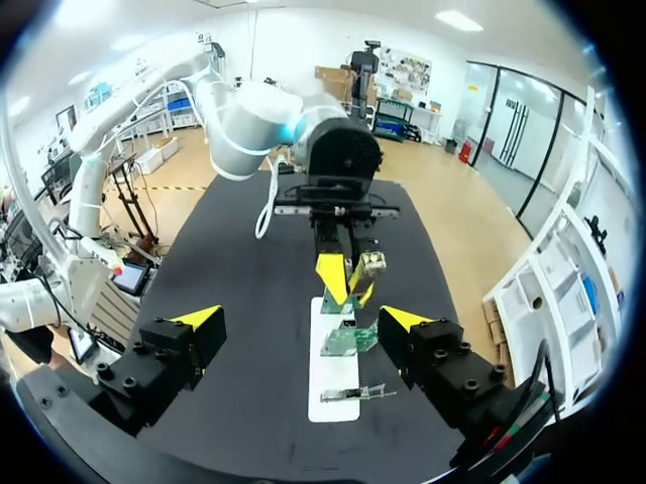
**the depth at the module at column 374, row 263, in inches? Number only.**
5

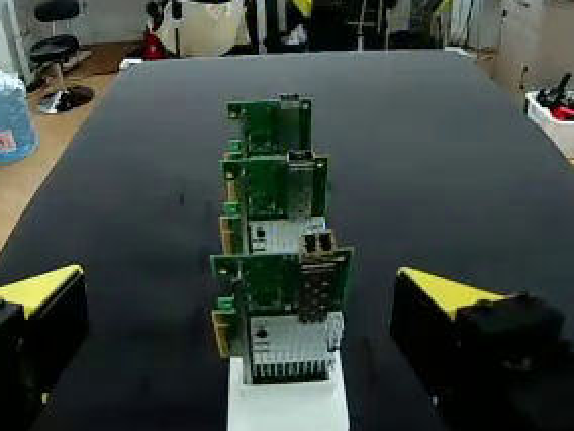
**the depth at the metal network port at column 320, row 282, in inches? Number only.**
8

